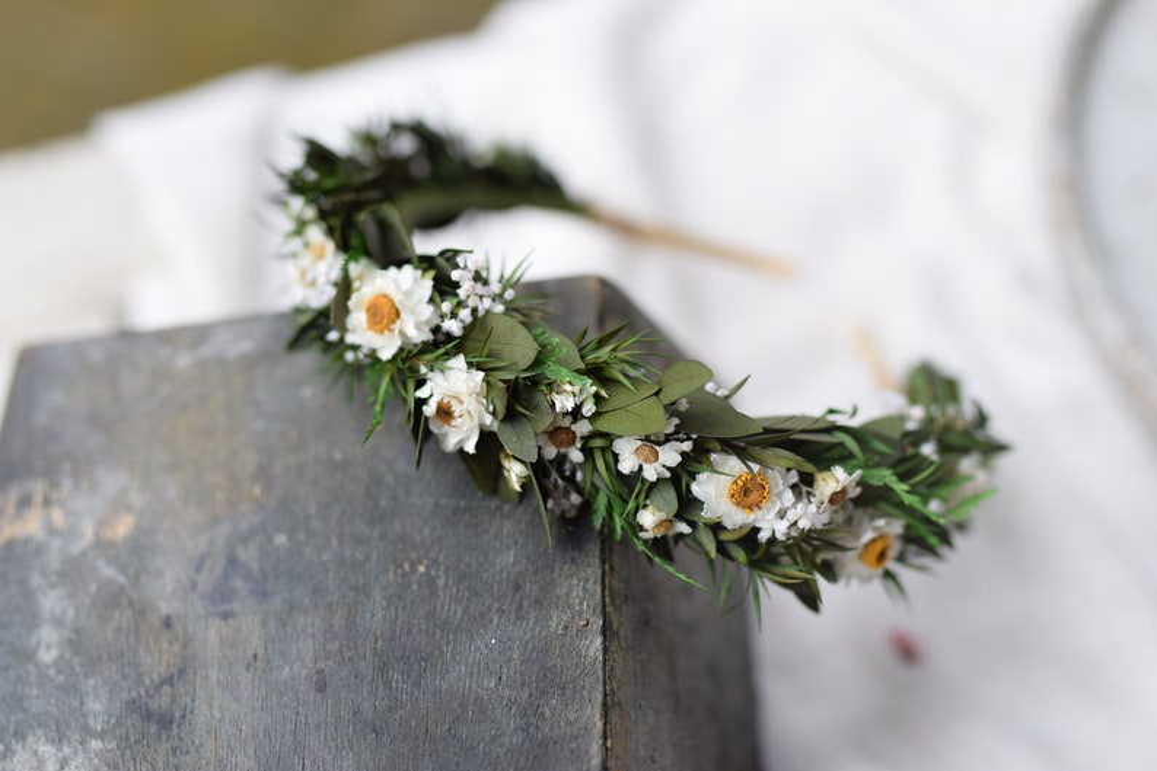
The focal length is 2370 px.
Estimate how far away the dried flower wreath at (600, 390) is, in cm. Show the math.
Endpoints: (277, 204), (968, 522)
Physical size ≈ 15.0 cm
Apparent size = √((968 - 277)² + (522 - 204)²) = 761 px
Distance = focal length × physical size / apparent size = 2370 × 15.0 / 761 = 46.7 cm
